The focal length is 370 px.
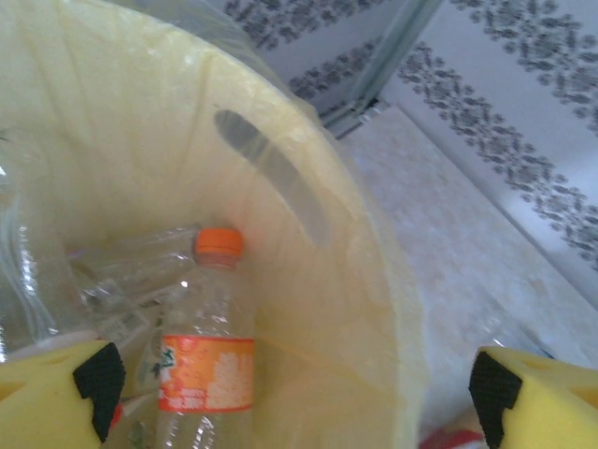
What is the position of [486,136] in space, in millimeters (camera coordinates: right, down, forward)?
(293, -138, 552)

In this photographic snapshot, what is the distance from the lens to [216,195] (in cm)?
24.4

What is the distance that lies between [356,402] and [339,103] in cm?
55.4

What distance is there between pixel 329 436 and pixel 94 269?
0.227 m

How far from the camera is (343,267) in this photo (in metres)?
0.170

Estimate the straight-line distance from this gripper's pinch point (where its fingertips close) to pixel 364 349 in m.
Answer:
0.060

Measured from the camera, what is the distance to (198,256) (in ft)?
0.848

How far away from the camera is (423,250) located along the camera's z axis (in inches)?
20.46

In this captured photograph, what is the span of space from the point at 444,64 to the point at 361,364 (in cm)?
52.9

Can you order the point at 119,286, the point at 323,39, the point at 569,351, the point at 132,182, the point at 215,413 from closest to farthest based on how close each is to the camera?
1. the point at 215,413
2. the point at 132,182
3. the point at 119,286
4. the point at 323,39
5. the point at 569,351

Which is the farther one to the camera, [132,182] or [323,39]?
[323,39]

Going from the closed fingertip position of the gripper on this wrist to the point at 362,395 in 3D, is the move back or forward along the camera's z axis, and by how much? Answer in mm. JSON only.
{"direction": "forward", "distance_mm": 46}

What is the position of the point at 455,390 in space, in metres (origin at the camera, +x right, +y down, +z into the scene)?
(0.200, 0.200, 0.448)

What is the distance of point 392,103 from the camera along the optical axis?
0.631 m

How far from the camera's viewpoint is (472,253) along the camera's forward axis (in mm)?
540

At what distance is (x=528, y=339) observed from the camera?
1.666ft

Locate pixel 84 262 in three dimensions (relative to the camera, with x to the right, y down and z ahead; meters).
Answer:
(-0.165, 0.027, 0.289)

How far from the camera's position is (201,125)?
0.664ft

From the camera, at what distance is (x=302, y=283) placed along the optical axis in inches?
8.31

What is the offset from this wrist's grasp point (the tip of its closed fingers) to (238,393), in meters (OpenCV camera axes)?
(-0.034, 0.066, 0.128)

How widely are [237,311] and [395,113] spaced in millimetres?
493

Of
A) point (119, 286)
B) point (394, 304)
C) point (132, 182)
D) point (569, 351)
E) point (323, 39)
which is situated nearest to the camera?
point (394, 304)

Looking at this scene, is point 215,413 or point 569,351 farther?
point 569,351

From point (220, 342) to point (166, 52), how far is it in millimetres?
161

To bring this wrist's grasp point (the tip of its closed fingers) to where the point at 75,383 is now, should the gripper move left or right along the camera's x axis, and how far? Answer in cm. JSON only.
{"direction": "left", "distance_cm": 4.6}

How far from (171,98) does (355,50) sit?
1.264 feet
